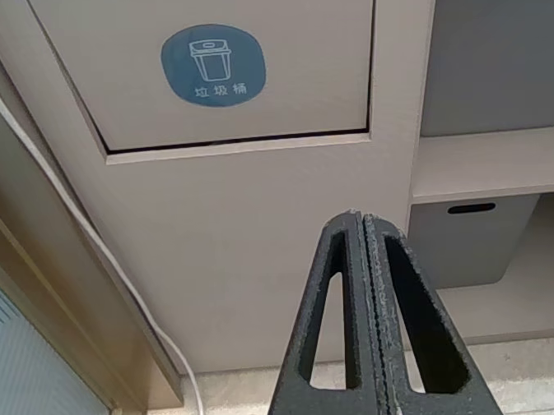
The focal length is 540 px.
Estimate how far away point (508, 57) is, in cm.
65.7
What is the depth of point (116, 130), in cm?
57.6
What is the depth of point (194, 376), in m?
1.031
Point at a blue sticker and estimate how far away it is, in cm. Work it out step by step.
Position in the image: (213, 64)
Edges: (162, 65), (264, 65)
Size in pixels = 264 - 162 = 102 px
Physical size: about 9.8 cm
Distance = focal length * physical size / size in pixels = 540 * 9.8 / 102 = 51.9 cm
